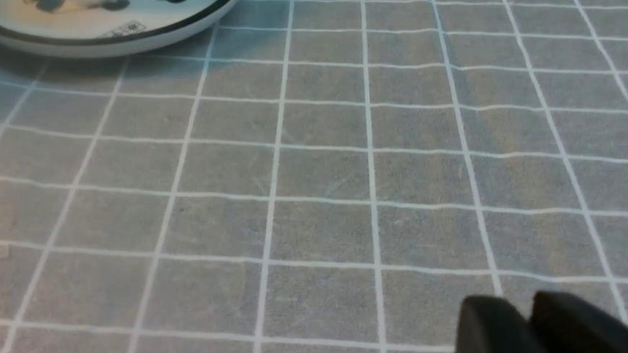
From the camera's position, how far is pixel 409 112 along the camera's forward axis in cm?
36.1

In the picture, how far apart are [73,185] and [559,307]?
0.850 ft

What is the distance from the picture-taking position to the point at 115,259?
28.0 cm

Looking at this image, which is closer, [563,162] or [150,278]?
[150,278]

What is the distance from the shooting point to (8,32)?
37.4 centimetres

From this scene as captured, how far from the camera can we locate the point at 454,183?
1.051ft

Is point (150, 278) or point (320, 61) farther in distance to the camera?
point (320, 61)

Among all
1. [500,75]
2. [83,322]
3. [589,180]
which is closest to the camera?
[83,322]

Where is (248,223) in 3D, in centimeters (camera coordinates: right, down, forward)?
(-3.0, 2.1, 29.7)

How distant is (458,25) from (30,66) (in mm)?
266

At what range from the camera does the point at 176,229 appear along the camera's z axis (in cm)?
29.4

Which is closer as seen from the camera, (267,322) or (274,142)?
(267,322)

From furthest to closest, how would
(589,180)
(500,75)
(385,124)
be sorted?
1. (500,75)
2. (385,124)
3. (589,180)

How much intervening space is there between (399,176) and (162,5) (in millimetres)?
210

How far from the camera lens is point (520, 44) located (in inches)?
16.24

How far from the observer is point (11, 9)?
1.367 ft

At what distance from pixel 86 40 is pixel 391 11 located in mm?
196

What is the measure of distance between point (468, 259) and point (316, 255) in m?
0.065

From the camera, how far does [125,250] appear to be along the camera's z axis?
28.4 centimetres

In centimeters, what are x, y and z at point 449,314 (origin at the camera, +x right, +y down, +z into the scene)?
(5.4, 5.5, 26.5)

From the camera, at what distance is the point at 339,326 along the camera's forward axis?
259 millimetres

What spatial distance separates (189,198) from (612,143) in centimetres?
21.5

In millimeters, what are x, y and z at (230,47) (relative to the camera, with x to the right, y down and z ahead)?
(-52, -80, 404)
